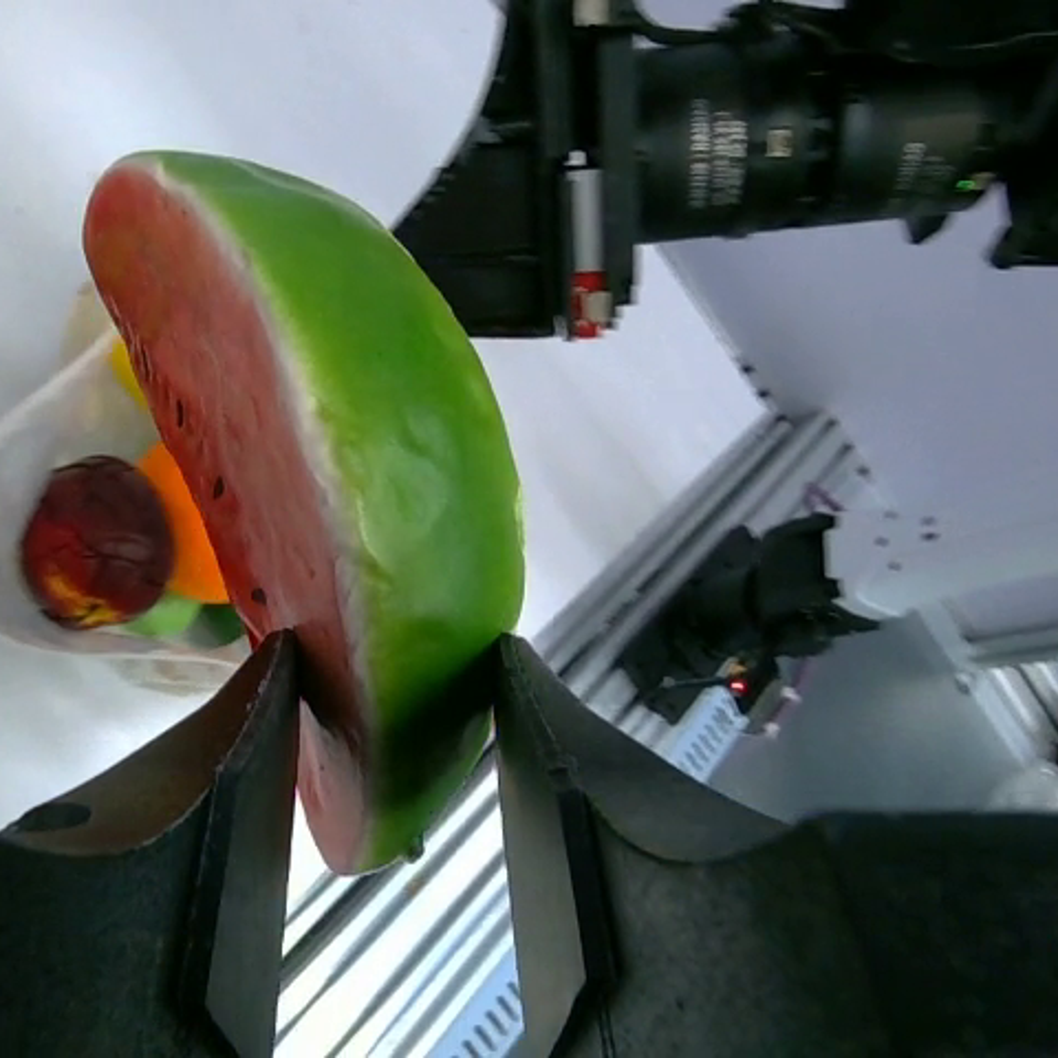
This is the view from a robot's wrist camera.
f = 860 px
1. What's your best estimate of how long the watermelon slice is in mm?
113
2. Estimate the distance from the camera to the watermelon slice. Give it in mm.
116
